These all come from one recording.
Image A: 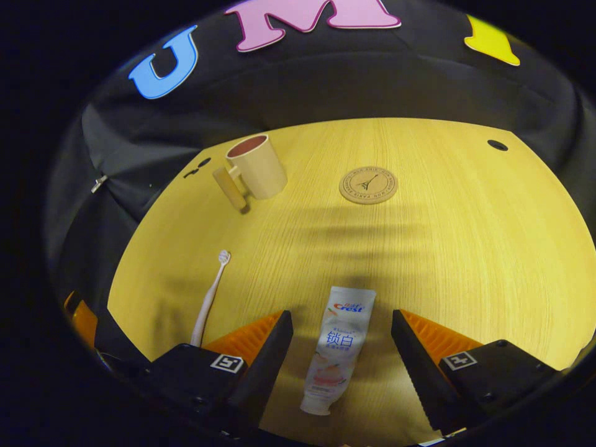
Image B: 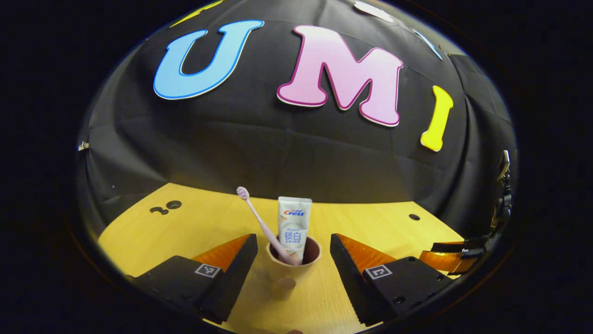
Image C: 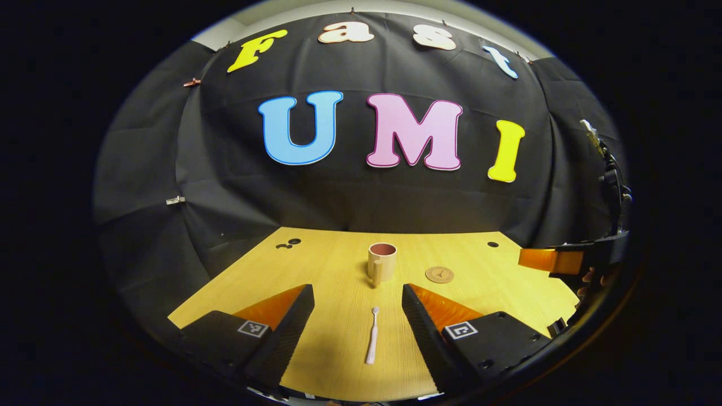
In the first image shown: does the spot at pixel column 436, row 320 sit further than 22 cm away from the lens No.
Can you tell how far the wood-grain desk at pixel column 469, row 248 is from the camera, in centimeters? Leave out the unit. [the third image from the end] 16.7
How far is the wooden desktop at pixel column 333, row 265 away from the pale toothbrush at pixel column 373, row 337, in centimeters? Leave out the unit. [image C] 29.7
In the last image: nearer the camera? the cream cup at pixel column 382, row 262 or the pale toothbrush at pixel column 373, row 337 pale toothbrush
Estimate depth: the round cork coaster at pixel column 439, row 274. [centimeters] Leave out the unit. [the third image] 46.1
